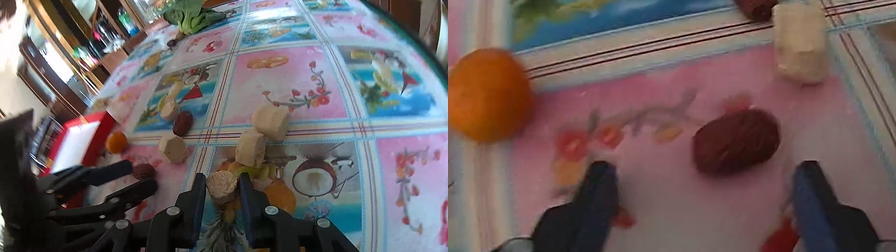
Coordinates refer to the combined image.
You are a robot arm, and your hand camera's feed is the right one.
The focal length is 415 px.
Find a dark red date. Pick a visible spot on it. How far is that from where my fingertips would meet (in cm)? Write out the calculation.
Where the fingertips would meet: pixel (701, 176), depth ≈ 13.1 cm
Dark red date: pixel (736, 141), depth ≈ 11.8 cm
Ahead = object depth − fingertip depth = 11.8 − 13.1 = -1.3 cm
Right of the fingertips ≈ 1.0 cm
Down from the fingertips ≈ -1.4 cm
Total distance = √(ahead² + right² + down²) = √((-1.3)² + 1.0² + (-1.4)²) = 2.2 cm
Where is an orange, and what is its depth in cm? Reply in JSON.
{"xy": [487, 94], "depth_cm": 11.1}
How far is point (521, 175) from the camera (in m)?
0.121
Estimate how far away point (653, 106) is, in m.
0.136
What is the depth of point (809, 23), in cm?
12.7
